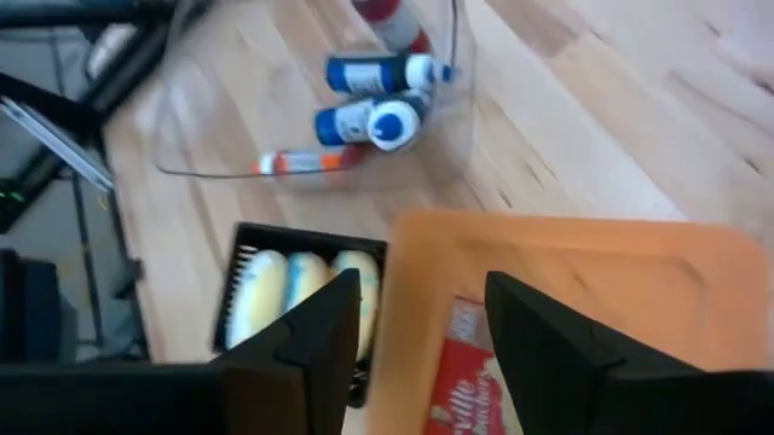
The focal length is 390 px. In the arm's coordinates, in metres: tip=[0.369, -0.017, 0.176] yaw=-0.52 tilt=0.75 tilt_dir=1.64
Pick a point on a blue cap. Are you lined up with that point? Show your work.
Blue cap: pixel (329, 137)
Where the gripper would land if lowered vertically: (529, 304)
Offset right in the image ≈ -0.148 m
Offset up in the image ≈ 0.141 m
Image right, in the arm's axes = (cos(yaw), sin(yaw)) = (cos(-0.52), sin(-0.52)) = (0.868, -0.497)
Image up, in the arm's axes = (-sin(yaw), cos(yaw)) = (0.497, 0.868)
Move = offset right * image right + offset up * image up = -0.148 * (0.868, -0.497) + 0.141 * (0.497, 0.868) = (-0.058, 0.196) m
New position = tip + move = (0.369, -0.017) + (-0.058, 0.196) = (0.311, 0.179) m
Length of the move = sqrt((-0.058)^2 + 0.196^2) = 0.204 m
Lined up (within 0.02 m)? 0.204 >= 0.02, so no
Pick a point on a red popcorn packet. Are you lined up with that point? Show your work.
Red popcorn packet: pixel (472, 404)
Where the gripper would land if lowered vertically: (529, 304)
Offset right in the image ≈ -0.043 m
Offset up in the image ≈ -0.068 m
Image right, in the arm's axes = (cos(yaw), sin(yaw)) = (cos(-0.52), sin(-0.52)) = (0.868, -0.497)
Image up, in the arm's axes = (-sin(yaw), cos(yaw)) = (0.497, 0.868)
Move = offset right * image right + offset up * image up = -0.043 * (0.868, -0.497) + (-0.068) * (0.497, 0.868) = (-0.071, -0.038) m
New position = tip + move = (0.369, -0.017) + (-0.071, -0.038) = (0.298, -0.055) m
Length of the move = sqrt((-0.071)^2 + (-0.038)^2) = 0.081 m
Lined up (within 0.02 m)? 0.081 >= 0.02, so no
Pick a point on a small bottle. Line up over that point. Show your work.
Small bottle: pixel (393, 73)
Where the gripper would land if lowered vertically: (529, 304)
Offset right in the image ≈ -0.083 m
Offset up in the image ≈ 0.182 m
Image right, in the arm's axes = (cos(yaw), sin(yaw)) = (cos(-0.52), sin(-0.52)) = (0.868, -0.497)
Image up, in the arm's axes = (-sin(yaw), cos(yaw)) = (0.497, 0.868)
Move = offset right * image right + offset up * image up = -0.083 * (0.868, -0.497) + 0.182 * (0.497, 0.868) = (0.018, 0.199) m
New position = tip + move = (0.369, -0.017) + (0.018, 0.199) = (0.387, 0.182) m
Length of the move = sqrt(0.018^2 + 0.199^2) = 0.200 m
Lined up before the move (within 0.02 m)? 0.200 >= 0.02, so no
